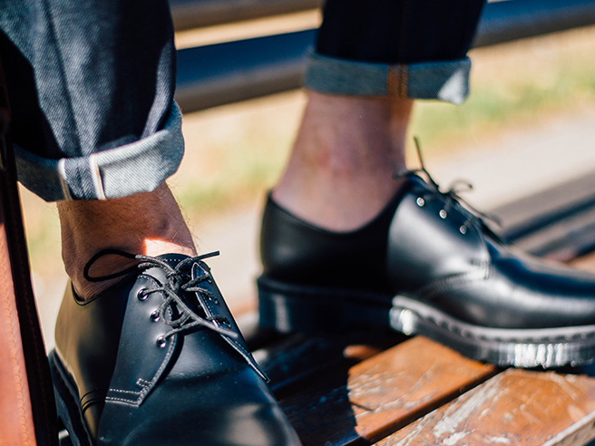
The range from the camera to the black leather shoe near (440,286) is 75 cm.
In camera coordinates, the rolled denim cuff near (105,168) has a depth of 58 cm.
